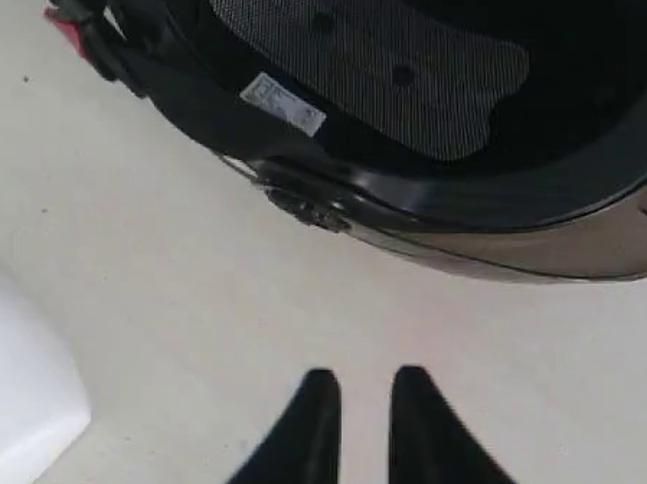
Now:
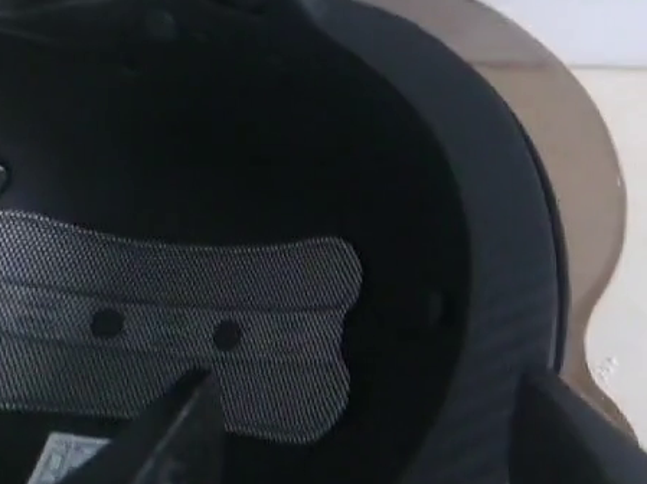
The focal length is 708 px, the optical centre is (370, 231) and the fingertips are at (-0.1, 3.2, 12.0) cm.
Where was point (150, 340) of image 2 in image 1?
[347, 51]
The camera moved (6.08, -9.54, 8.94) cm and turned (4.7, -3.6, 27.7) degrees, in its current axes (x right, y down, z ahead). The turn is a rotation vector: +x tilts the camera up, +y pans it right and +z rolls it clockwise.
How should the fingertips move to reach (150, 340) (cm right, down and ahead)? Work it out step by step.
Same point in image 1: (347, 51)
Lens distortion: small
Without the rotation = (347, 51) rotated by (-4.7, 3.6, -27.7) degrees = (324, 130)
Shift in y = 130 - 340 = -210 px
Pixels from centre = 130 - 231 = -101 px
Depth = (focal length * move down - pixels from centre * move ahead) / shift = (708 * (-9.54) - (-101) * 8.94) / (-210) = (-6754.32 - (-902.94)) / (-210) = -5851.38 / (-210) = 27.9 cm
Right of the camera = (x - centre x) * depth / focal length = (150 - 370) * 27.9 / 708 = -8.7 cm
Down from the camera = (y - centre y) * depth / focal length = (340 - 231) * 27.9 / 708 = 4.3 cm
Offset = (right, down, depth) - fingertips = (-8.7, 4.3, 27.9) - (-0.1, 3.2, 12.0) = (-8.6, 1.1, 15.9) cm
If I closed now, would that point be between the fingertips? no
